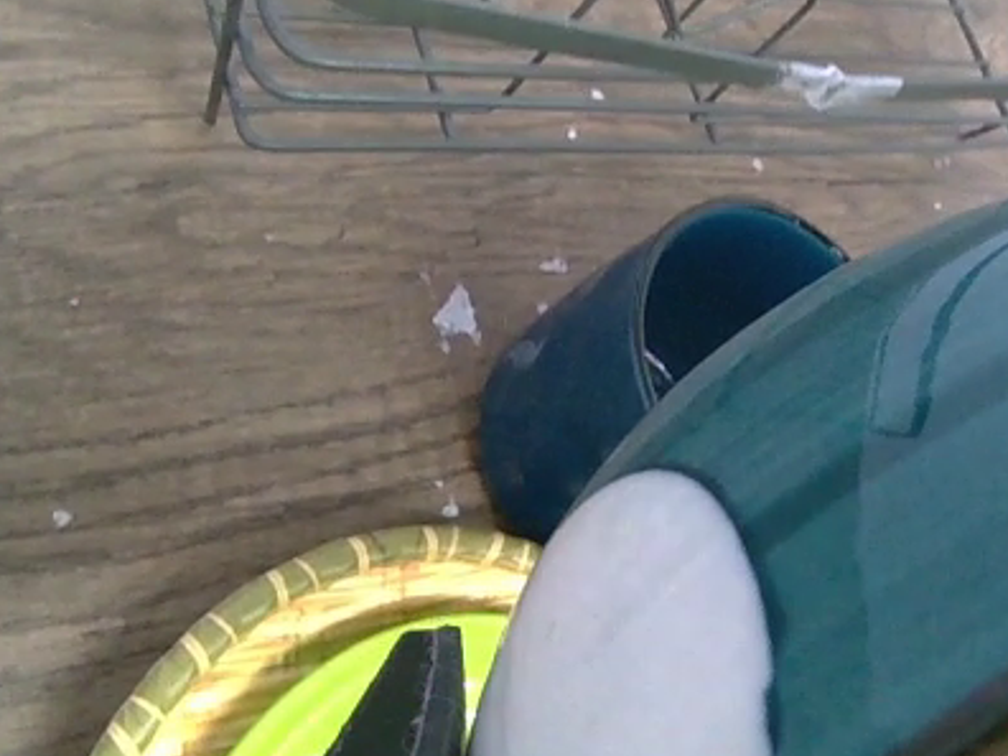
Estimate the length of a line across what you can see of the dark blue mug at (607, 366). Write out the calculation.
Physical size: about 11.0 cm
Opposite edges: (483, 483), (779, 207)
Apparent size = sqrt((779 - 483)^2 + (483 - 207)^2) = 405 px
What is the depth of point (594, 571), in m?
0.076
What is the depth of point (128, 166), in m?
0.263
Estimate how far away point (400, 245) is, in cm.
29.8
